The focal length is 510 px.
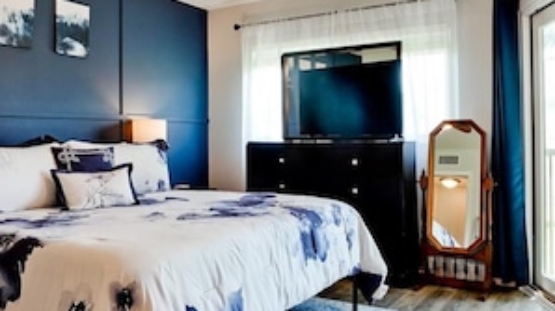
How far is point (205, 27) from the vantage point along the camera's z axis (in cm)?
526

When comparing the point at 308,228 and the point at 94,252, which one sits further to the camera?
the point at 308,228

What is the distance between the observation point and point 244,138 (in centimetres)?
504

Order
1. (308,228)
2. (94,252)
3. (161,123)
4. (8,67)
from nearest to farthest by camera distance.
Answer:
1. (94,252)
2. (308,228)
3. (8,67)
4. (161,123)

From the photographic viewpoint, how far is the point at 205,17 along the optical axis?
5261 mm

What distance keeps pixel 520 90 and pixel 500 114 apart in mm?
218

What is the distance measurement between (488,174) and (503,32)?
104cm

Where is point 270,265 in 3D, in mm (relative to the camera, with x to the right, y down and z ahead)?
(-30, 488, 2329)

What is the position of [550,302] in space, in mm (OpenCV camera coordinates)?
(1779, 951, 3400)

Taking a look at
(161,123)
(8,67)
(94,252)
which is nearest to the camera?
(94,252)

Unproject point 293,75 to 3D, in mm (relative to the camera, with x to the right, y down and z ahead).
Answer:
(145, -745, 4660)

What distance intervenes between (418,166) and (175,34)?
257 centimetres

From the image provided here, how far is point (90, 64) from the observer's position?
4.05m

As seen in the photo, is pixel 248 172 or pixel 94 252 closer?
pixel 94 252

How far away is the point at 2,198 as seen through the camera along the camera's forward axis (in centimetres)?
284

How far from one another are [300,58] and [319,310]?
2.26 metres

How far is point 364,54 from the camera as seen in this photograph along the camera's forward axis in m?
4.34

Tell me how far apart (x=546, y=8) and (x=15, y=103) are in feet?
12.1

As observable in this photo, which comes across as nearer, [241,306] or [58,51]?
[241,306]

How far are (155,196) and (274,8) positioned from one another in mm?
2347

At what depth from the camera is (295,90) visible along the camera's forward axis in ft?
15.3

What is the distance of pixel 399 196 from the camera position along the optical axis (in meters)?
3.87

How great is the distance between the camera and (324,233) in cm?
284
